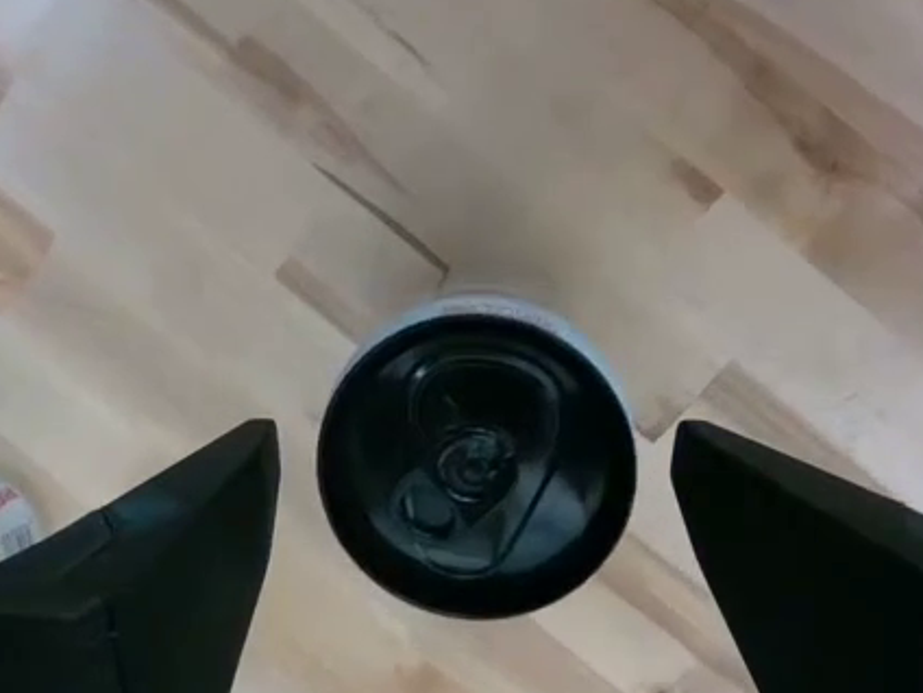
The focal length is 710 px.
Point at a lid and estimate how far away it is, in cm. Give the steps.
Pixel: (477, 441)
Edges: (318, 465), (634, 465)
Apparent span = 634 - 318 = 316 px
Real span ≈ 5.5 cm
Distance = focal length × real span / apparent span = 710 × 5.5 / 316 = 12.4 cm
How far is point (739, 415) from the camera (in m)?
0.269
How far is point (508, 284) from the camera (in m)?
0.270
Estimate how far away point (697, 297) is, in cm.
26.3
